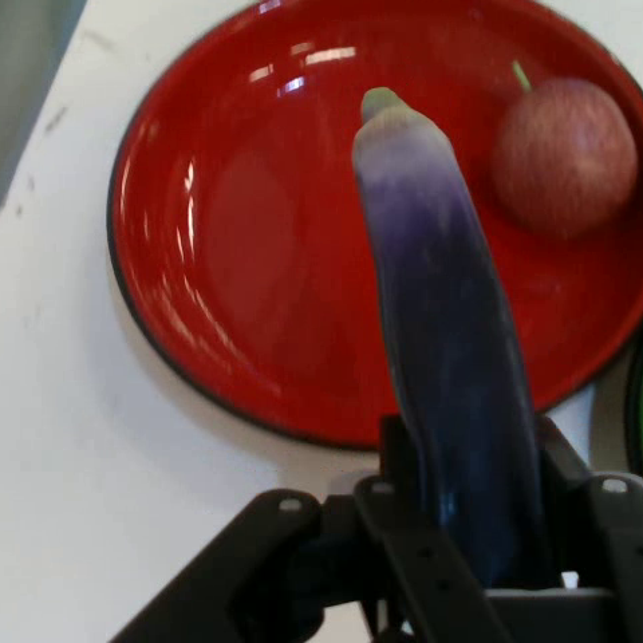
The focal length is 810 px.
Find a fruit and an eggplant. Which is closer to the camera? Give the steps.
Fruit: pixel (564, 157), depth ≈ 32.6 cm
Eggplant: pixel (448, 363), depth ≈ 15.5 cm
Comparison: 15.5 < 32.6
Answer: eggplant
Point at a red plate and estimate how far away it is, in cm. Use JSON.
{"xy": [228, 256], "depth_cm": 38.1}
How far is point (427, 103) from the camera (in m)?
0.405
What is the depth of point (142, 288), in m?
0.346
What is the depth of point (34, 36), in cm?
74.4
